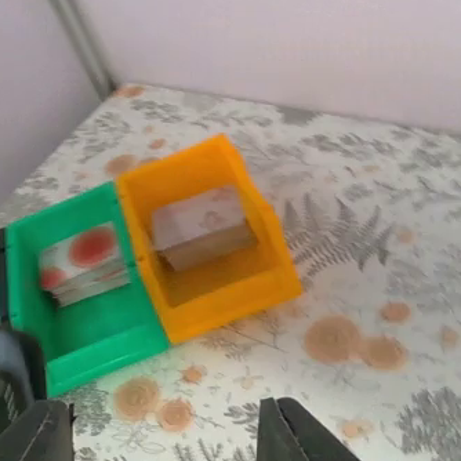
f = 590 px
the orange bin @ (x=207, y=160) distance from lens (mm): 592
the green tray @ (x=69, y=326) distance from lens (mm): 589
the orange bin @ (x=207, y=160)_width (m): 0.122
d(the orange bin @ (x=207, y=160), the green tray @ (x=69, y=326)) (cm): 21.4
